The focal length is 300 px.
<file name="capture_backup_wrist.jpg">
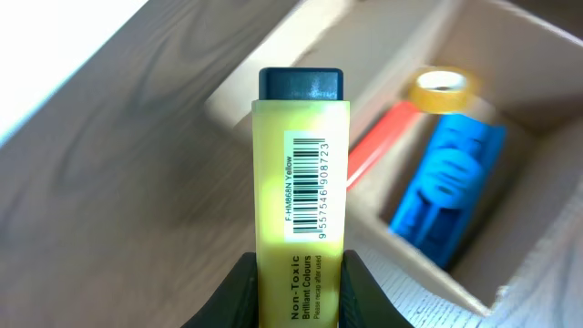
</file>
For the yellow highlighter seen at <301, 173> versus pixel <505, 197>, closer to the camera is the yellow highlighter seen at <301, 173>.
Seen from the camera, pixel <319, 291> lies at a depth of 0.082 meters.
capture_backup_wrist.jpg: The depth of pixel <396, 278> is 0.266 meters.
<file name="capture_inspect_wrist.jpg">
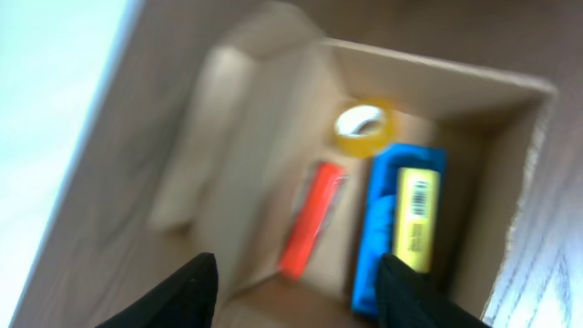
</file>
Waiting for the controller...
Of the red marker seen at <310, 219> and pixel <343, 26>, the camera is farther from pixel <343, 26>.
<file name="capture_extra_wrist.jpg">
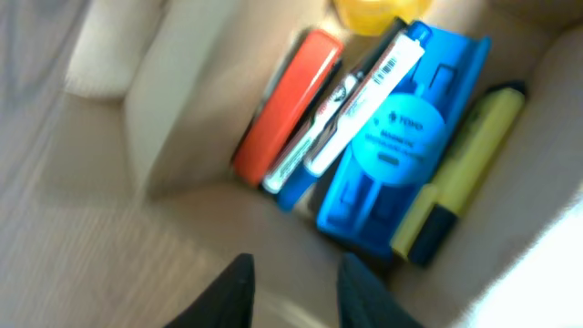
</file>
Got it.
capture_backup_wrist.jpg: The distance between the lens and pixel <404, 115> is 0.265 meters.
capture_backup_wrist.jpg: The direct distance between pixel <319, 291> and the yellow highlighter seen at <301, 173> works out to 0.034 meters.
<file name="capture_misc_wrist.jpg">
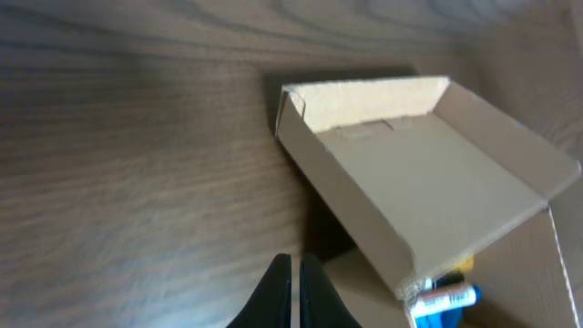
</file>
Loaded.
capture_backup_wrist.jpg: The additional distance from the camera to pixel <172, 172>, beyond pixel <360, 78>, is 0.091 meters.
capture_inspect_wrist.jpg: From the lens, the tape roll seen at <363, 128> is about 0.254 meters away.
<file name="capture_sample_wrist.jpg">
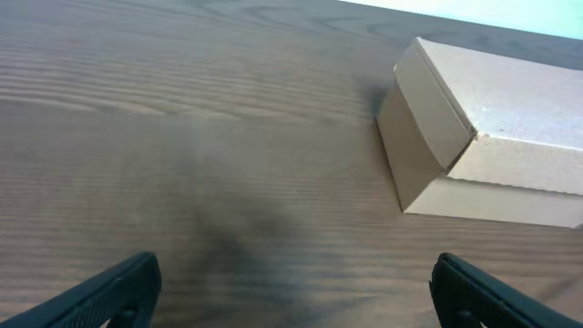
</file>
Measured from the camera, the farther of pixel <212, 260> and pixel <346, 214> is pixel <346, 214>.
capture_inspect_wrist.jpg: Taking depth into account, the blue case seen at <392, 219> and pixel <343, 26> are 0.201 meters apart.
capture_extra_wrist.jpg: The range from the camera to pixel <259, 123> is 0.186 meters.
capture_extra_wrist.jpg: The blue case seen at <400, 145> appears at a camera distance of 0.174 meters.
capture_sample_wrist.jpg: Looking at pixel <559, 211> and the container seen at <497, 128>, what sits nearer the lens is the container seen at <497, 128>.
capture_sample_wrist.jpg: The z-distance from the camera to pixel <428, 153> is 0.238 meters.
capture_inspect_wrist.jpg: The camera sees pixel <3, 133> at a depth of 0.356 meters.
